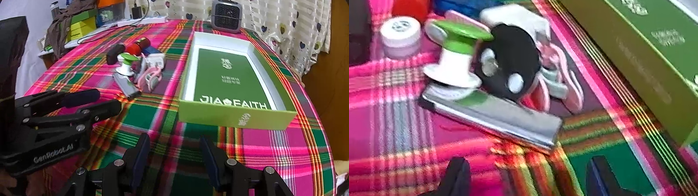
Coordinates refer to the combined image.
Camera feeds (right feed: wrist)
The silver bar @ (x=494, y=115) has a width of 1.9 centimetres.
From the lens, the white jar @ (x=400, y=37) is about 18.7 centimetres away.
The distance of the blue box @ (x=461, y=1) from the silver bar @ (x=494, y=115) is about 10.9 centimetres.
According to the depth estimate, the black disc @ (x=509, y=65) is 17.3 centimetres from the camera.
